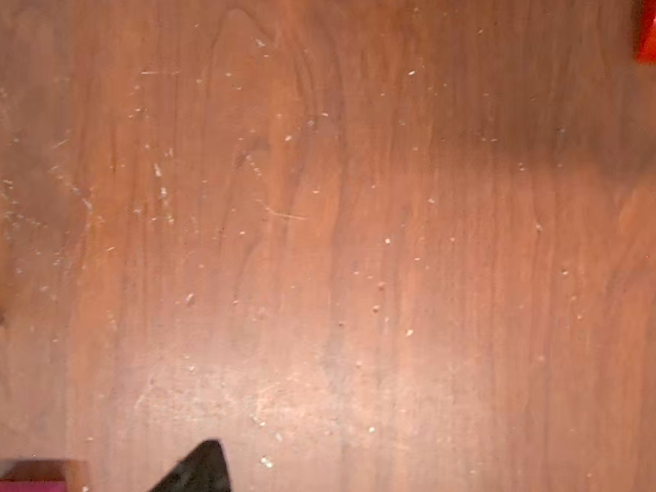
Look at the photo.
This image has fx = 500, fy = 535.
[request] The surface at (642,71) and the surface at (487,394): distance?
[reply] 14.0 cm.
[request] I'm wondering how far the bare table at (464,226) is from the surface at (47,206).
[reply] 17.2 cm.
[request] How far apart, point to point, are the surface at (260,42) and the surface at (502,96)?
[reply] 9.9 cm.
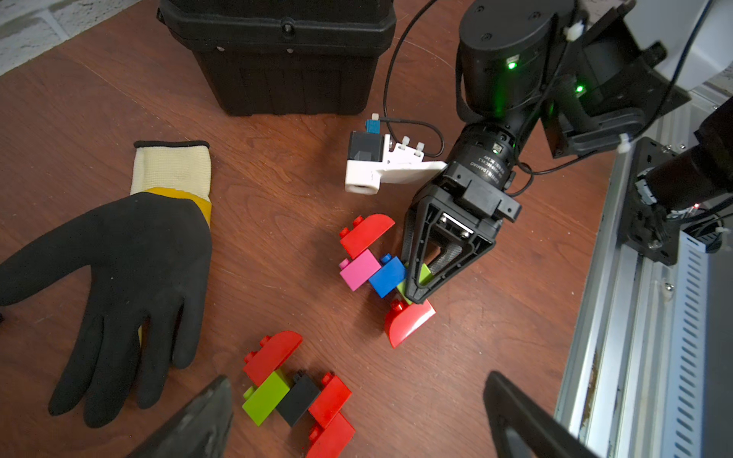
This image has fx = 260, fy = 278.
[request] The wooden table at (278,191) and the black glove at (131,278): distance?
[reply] 15.5 cm.
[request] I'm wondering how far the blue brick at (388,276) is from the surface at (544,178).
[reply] 29.1 cm.
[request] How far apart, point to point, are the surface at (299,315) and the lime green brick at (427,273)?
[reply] 12.9 cm.
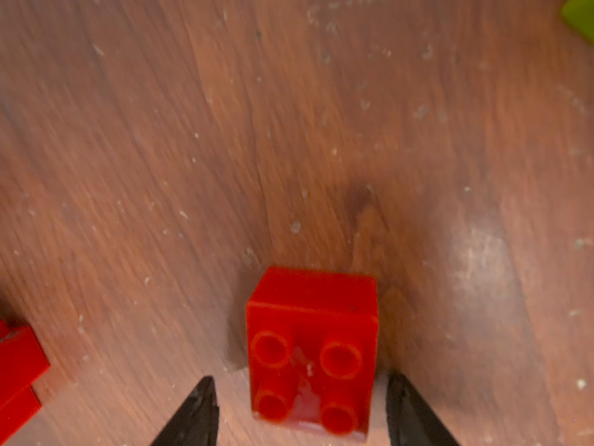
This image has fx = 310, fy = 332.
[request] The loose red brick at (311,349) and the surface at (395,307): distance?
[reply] 2.8 cm.
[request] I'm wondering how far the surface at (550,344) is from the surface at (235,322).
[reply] 9.3 cm.
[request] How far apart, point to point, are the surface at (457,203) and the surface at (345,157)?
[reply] 3.1 cm.
